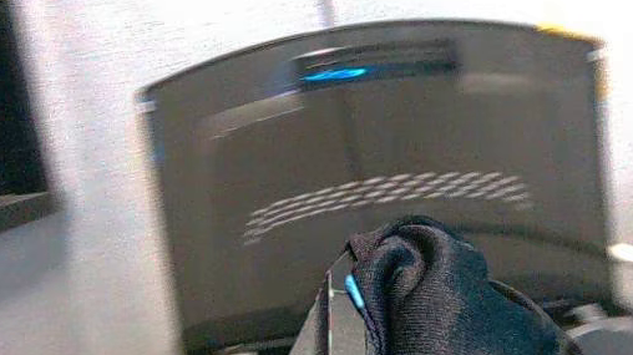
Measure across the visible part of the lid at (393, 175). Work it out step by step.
Actual span ≈ 39.4 cm
Endpoints: (165, 207), (598, 147)
Apparent span = √((598 − 165)² + (207 − 147)²) = 437 px
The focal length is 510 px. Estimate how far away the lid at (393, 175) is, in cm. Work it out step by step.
Distance = focal length × actual span ÷ apparent span = 510 × 39.4 ÷ 437 = 46.0 cm
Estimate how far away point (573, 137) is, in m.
0.463
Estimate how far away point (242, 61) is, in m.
0.415
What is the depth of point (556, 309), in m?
0.478
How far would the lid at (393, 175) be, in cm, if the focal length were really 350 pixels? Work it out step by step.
Distance = focal length × actual span ÷ apparent span = 350 × 39.4 ÷ 437 = 31.6 cm
